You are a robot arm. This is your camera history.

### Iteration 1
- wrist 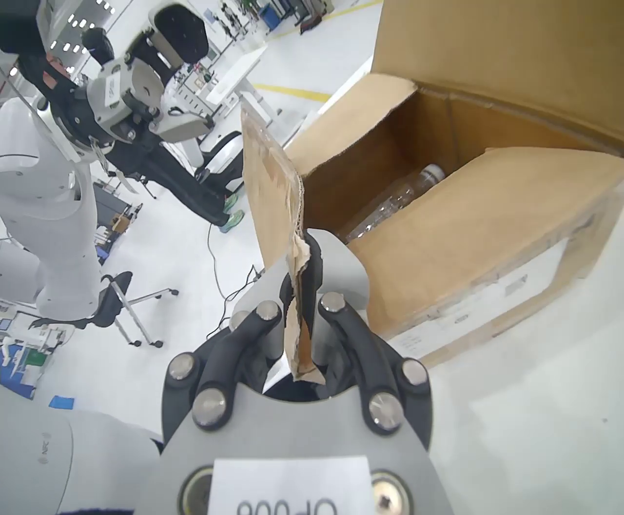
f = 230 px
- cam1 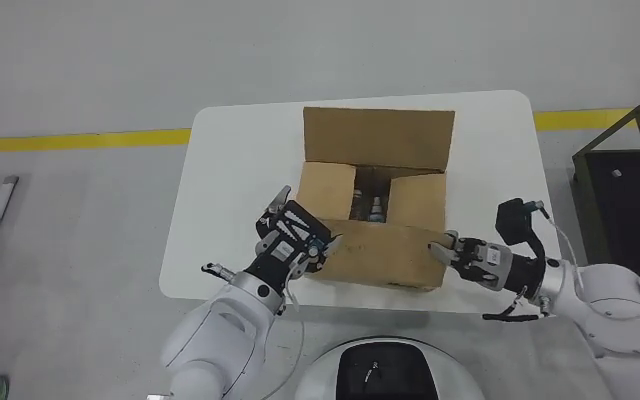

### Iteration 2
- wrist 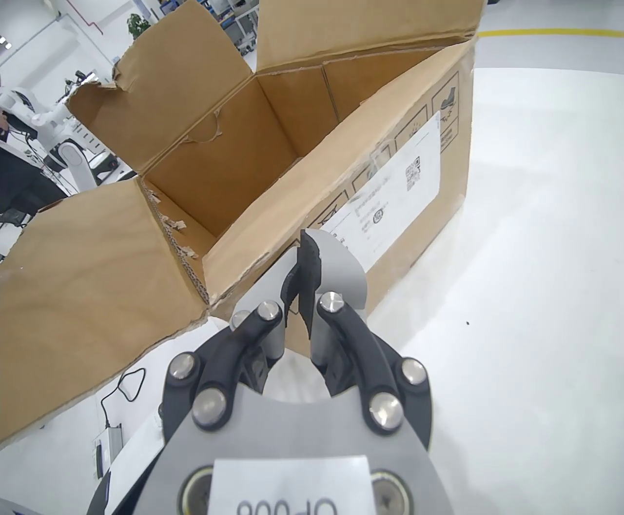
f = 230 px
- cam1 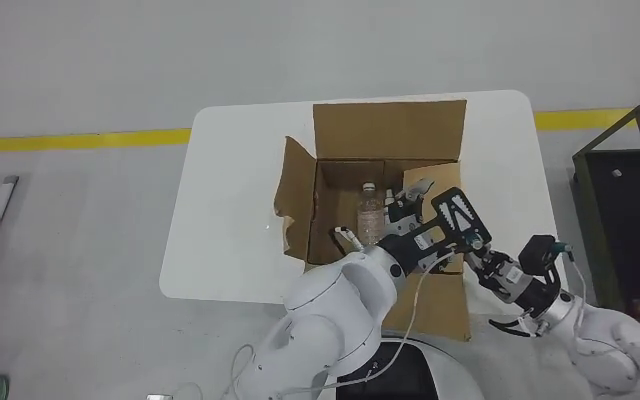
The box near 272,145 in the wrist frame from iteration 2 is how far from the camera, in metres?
0.36 meters.
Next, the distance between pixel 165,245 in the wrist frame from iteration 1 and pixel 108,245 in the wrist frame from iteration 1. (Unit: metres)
2.50 meters.
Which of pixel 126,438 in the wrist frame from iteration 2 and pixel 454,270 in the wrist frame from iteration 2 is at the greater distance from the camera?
Pixel 126,438 in the wrist frame from iteration 2.
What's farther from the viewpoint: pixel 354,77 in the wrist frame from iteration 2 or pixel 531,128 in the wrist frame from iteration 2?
Pixel 531,128 in the wrist frame from iteration 2.
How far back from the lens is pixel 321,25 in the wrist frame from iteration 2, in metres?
0.22 meters.
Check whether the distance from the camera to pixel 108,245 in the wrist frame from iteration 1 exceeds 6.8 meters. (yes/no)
No.
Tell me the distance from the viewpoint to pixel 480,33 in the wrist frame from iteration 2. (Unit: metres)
1.49 meters.
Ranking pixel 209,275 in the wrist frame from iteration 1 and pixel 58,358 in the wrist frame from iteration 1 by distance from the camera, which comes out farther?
Pixel 58,358 in the wrist frame from iteration 1.
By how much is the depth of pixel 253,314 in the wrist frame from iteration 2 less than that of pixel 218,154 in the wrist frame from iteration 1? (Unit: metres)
2.03 meters.
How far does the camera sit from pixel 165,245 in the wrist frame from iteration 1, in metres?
2.71 meters.
